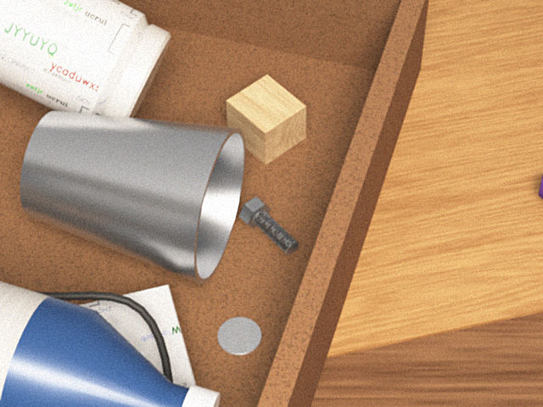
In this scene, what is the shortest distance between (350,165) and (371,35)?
151 millimetres

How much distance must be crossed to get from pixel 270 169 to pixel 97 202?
13.6cm

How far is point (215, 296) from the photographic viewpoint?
28.21 inches

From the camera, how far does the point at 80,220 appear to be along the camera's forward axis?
689mm

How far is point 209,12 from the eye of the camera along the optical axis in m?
0.831

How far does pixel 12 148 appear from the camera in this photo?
78.7 centimetres

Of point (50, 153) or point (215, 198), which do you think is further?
point (215, 198)

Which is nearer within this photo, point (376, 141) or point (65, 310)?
point (65, 310)

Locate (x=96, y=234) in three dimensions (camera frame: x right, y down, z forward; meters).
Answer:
(-0.096, 0.017, 0.692)

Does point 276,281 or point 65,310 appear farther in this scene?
point 276,281

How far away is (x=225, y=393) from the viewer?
26.65 inches

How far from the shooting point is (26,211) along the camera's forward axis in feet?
2.316

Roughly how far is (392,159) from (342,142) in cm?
3.3

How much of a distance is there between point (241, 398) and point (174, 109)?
0.708 ft

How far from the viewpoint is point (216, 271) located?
0.727 m

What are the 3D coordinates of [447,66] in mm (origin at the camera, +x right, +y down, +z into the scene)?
(116, -90, 833)

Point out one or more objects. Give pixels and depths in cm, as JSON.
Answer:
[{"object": "coin", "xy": [239, 336], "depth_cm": 69.7}, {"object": "jar", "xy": [80, 54], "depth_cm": 70.9}]

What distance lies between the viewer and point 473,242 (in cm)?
74.3
